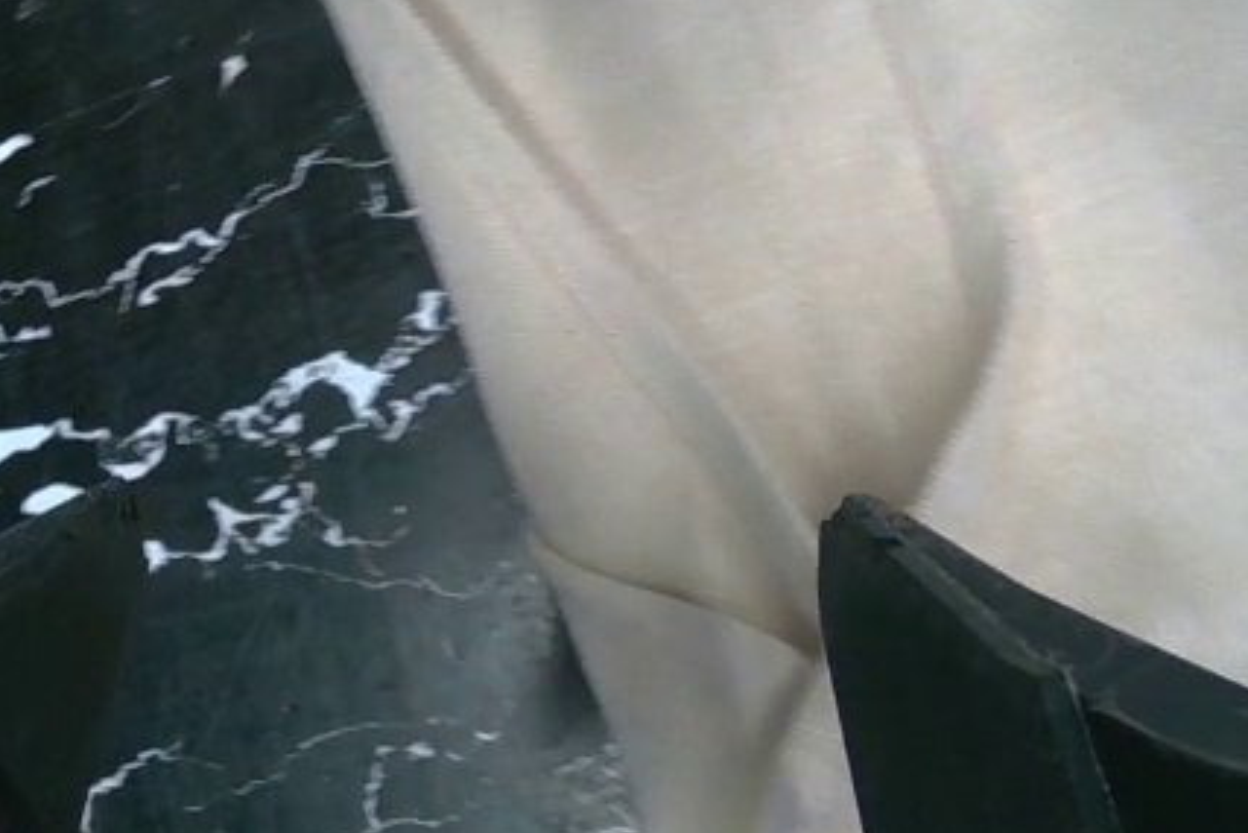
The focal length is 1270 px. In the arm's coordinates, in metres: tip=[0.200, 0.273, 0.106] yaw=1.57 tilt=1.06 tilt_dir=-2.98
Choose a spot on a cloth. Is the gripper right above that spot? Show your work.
Cloth: pixel (1003, 135)
Going straight down, the gripper lands at: (626, 542)
Offset right in the image ≈ 0.069 m
Offset up in the image ≈ 0.068 m
Image right, in the arm's axes = (cos(yaw), sin(yaw)) = (cos(1.57), sin(1.57)) = (0.001, 1.000)
Image up, in the arm's axes = (-sin(yaw), cos(yaw)) = (-1.000, 0.001)
Move = offset right * image right + offset up * image up = 0.069 * (0.001, 1.000) + 0.068 * (-1.000, 0.001) = (-0.068, 0.069) m
New position = tip + move = (0.200, 0.273) + (-0.068, 0.069) = (0.132, 0.342) m
Distance to move = sqrt((-0.068)^2 + 0.069^2) = 0.097 m
Lined up (within 0.02 m)? 0.097 >= 0.02, so no
